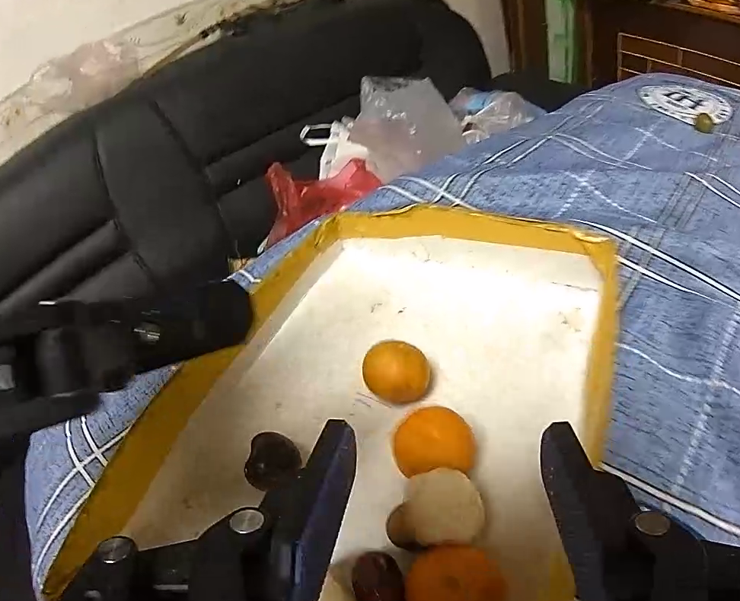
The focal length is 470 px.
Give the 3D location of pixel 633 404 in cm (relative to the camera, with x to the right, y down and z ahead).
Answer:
(12.6, 5.1, 19.6)

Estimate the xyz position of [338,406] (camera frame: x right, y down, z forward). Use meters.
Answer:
(-0.017, 0.054, 0.236)

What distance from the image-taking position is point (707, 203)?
295 millimetres

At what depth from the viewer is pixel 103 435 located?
0.23 meters

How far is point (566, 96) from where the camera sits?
1056 mm

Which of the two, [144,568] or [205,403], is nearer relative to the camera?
[144,568]

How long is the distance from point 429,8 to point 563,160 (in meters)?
0.96

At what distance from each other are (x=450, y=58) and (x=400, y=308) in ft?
3.58

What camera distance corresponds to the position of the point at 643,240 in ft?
0.89

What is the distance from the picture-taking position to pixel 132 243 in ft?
2.71

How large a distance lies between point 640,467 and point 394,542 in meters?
0.11

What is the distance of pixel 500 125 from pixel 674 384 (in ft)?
2.74

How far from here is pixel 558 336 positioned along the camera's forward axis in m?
0.24

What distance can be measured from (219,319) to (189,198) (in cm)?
83.6

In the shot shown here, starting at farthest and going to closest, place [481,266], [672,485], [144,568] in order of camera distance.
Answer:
1. [481,266]
2. [672,485]
3. [144,568]

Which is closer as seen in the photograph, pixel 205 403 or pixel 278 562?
pixel 278 562

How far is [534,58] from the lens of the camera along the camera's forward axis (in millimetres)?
1352

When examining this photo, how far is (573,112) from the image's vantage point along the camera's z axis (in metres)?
0.46

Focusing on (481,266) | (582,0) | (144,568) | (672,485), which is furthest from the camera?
(582,0)

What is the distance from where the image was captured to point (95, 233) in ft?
2.62

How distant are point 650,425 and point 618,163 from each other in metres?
0.27

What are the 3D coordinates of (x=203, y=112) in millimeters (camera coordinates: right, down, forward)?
(-355, -383, 870)

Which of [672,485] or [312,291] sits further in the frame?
[312,291]
